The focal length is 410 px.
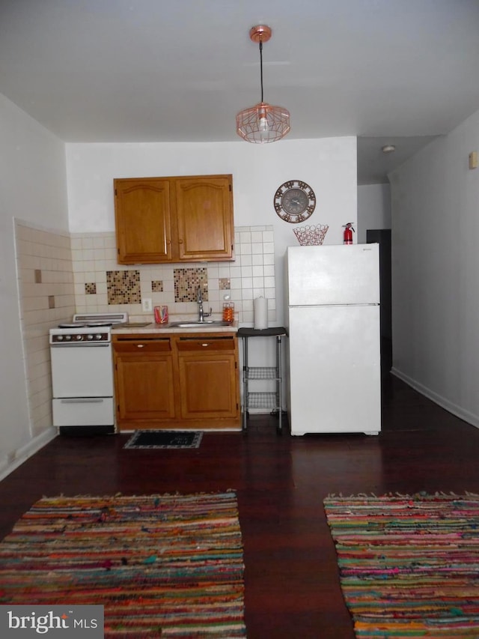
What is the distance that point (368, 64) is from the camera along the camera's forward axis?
250cm

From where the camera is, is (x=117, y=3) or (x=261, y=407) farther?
(x=261, y=407)

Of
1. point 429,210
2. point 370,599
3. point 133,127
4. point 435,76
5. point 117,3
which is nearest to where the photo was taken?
point 370,599

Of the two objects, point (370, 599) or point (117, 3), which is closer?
point (370, 599)

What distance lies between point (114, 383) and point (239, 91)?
96.6 inches

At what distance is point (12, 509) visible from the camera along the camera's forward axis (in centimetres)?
227

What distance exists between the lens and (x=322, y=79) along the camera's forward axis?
2664 mm

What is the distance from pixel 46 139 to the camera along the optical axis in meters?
3.41

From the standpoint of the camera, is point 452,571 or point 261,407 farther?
point 261,407

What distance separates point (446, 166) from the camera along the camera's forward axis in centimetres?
383

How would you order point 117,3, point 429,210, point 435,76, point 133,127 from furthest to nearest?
point 429,210 → point 133,127 → point 435,76 → point 117,3

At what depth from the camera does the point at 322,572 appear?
1724mm

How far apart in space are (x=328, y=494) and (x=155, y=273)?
2.48 m

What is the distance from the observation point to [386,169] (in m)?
5.18

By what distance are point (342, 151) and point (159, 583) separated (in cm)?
359

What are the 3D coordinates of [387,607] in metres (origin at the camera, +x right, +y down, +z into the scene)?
(0.56, 1.09, 1.53)

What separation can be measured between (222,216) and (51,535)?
259 cm

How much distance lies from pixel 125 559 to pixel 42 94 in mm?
2934

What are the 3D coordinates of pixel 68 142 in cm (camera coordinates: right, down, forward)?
(-158, -163, 374)

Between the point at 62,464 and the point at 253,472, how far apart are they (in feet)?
4.53

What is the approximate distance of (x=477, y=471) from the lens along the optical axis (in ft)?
8.49

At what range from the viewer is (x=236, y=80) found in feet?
8.70

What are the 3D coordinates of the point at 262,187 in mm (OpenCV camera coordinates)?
(213, -1227, 3773)
